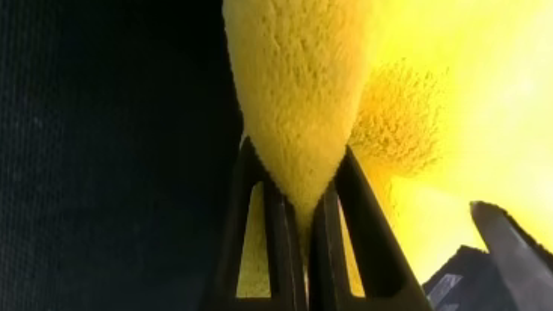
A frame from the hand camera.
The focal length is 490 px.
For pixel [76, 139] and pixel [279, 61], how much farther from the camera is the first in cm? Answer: Depth difference is 2.7 cm.
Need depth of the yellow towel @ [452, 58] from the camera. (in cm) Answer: Maybe 13.8 cm.
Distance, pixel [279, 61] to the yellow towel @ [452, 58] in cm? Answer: That's roughly 6.8 cm.
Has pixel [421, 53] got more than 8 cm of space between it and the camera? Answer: yes
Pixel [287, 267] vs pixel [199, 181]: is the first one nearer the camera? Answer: yes
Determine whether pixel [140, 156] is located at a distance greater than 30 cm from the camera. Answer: no
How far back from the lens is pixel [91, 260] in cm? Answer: Maybe 14.1 cm.
